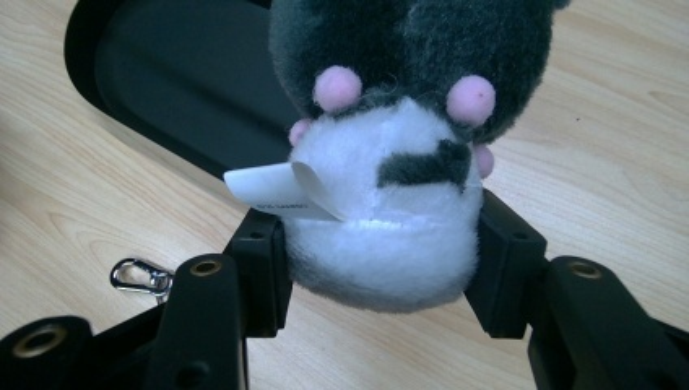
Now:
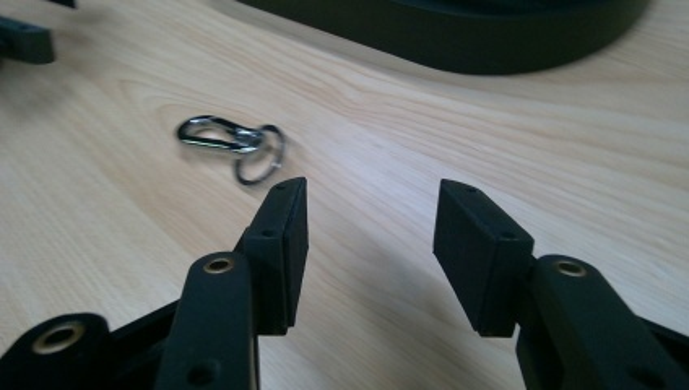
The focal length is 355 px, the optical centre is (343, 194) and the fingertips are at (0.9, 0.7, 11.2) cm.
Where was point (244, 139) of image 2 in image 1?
[162, 283]
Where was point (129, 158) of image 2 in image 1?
[81, 290]
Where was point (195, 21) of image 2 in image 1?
[95, 147]
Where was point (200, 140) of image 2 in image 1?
[128, 286]
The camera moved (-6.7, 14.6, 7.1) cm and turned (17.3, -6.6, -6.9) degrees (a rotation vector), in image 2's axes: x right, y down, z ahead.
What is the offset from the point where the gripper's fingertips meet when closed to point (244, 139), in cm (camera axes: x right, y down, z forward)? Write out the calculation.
In image 1: (162, 283)
Lens distortion: small
Without the rotation = (162, 283) rotated by (-17.3, 6.6, 6.9) degrees = (177, 378)
Disparity in y = 378 − 139 = 239 px
Pixels from centre = 378 − 194 = 184 px
Depth = (focal length × move down − pixels from centre × move ahead) ÷ disparity = (355 × 14.6 − 184 × 7.1) ÷ 239 = (5183 − 1306.4) ÷ 239 = 3876.6 ÷ 239 = 16.2 cm
Right of the camera = (x − centre x) × depth ÷ focal length = (244 − 343) × 16.2 ÷ 355 = -4.5 cm
Down from the camera = (y − centre y) × depth ÷ focal length = (139 − 194) × 16.2 ÷ 355 = -2.5 cm
From the fingertips = (right, down, depth) − fingertips = (-4.5, -2.5, 16.2) − (0.9, 0.7, 11.2) = (-5.4, -3.2, 5.0) cm
Would closing now pinch that exact spot? no
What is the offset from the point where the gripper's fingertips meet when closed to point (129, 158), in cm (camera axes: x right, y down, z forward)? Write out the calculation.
In image 1: (81, 290)
Lens distortion: small
Without the rotation = (81, 290) rotated by (-17.3, 6.6, 6.9) degrees = (97, 372)
Disparity in y = 372 − 158 = 214 px
Pixels from centre = 372 − 194 = 178 px
Depth = (focal length × move down − pixels from centre × move ahead) ÷ disparity = (355 × 14.6 − 178 × 7.1) ÷ 214 = (5183 − 1263.8) ÷ 214 = 3919.2 ÷ 214 = 18.3 cm
Right of the camera ≈ -11.2 cm
Down from the camera ≈ -1.9 cm
From the fingertips = (right, down, depth) − fingertips = (-11.2, -1.9, 18.3) − (0.9, 0.7, 11.2) = (-12.1, -2.6, 7.1) cm
Would closing now pinch that exact spot? no
